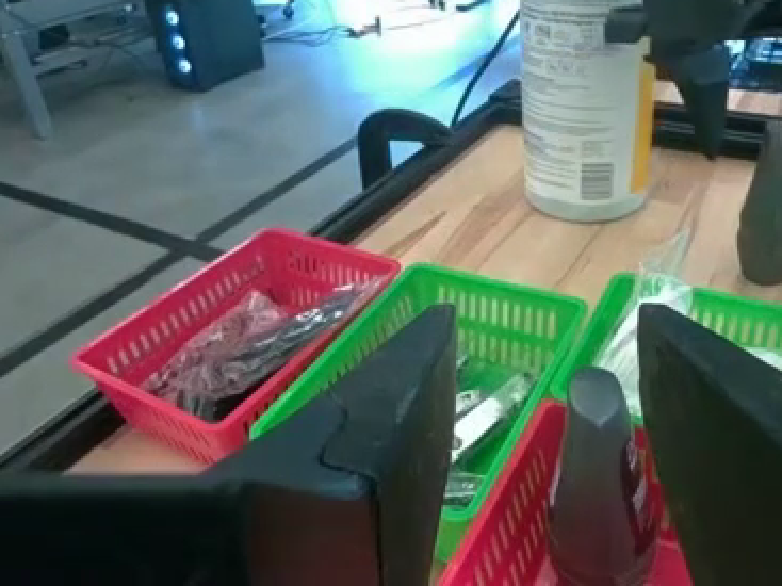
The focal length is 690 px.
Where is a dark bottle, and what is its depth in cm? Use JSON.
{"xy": [601, 512], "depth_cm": 24.6}
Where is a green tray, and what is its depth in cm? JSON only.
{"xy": [520, 322], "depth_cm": 39.8}
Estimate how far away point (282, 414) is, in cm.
31.8
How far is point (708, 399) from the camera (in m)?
0.079
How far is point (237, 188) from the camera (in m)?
2.578
